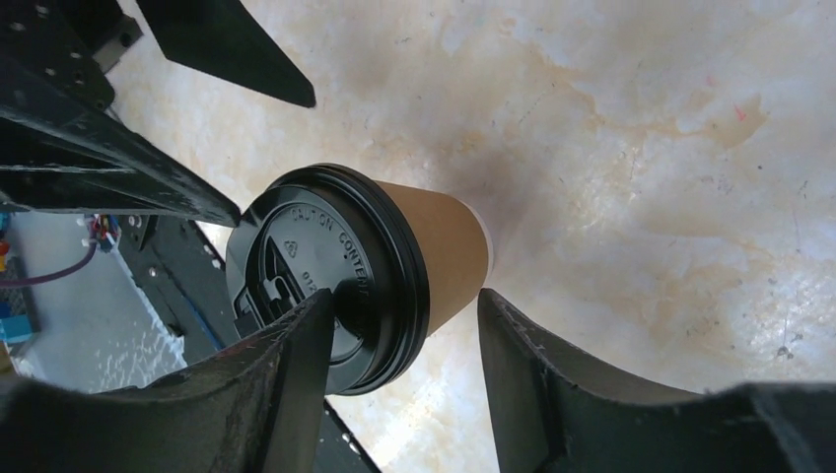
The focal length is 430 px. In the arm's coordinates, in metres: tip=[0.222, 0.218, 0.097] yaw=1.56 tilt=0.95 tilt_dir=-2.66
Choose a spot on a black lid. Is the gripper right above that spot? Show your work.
Black lid: pixel (323, 236)
Where the gripper would land: (406, 298)
Error right in the image ≈ -0.023 m
Error up in the image ≈ 0.022 m
Image right, in the arm's axes = (cos(yaw), sin(yaw)) = (cos(1.56), sin(1.56)) = (0.011, 1.000)
Image up, in the arm's axes = (-sin(yaw), cos(yaw)) = (-1.000, 0.011)
Move = error right × image right + error up × image up = -0.023 × (0.011, 1.000) + 0.022 × (-1.000, 0.011) = (-0.022, -0.023) m
Goal = tip + move = (0.222, 0.218) + (-0.022, -0.023) = (0.200, 0.195) m
Length of the move = √((-0.022)² + (-0.023)²) = 0.032 m
Lined up (within 0.02 m)? 0.032 ≥ 0.02, so no
